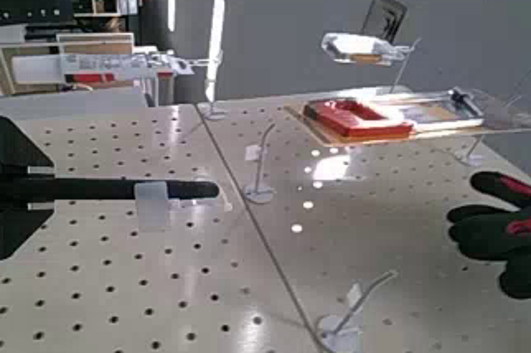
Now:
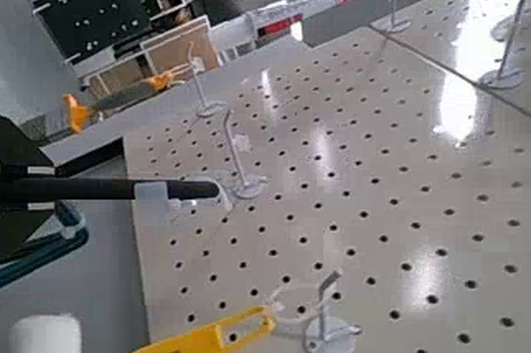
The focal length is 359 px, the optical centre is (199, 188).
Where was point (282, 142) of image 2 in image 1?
hidden
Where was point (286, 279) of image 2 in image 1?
out of view
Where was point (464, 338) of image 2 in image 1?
out of view
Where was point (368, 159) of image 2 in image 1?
[115, 237]
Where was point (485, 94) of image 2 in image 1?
[241, 203]
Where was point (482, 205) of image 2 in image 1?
[178, 311]
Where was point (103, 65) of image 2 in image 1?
[8, 40]
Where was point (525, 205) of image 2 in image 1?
[209, 320]
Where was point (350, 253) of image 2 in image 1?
[40, 335]
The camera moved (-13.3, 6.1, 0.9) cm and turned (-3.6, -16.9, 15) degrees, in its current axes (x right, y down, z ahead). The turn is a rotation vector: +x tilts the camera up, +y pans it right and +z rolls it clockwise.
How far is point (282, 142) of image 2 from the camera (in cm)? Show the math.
Match in image 1: hidden, so can't triangulate
Depth: about 41.2 cm
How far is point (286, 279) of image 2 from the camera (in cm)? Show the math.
Match in image 1: out of view, so can't triangulate
Depth: about 30.1 cm
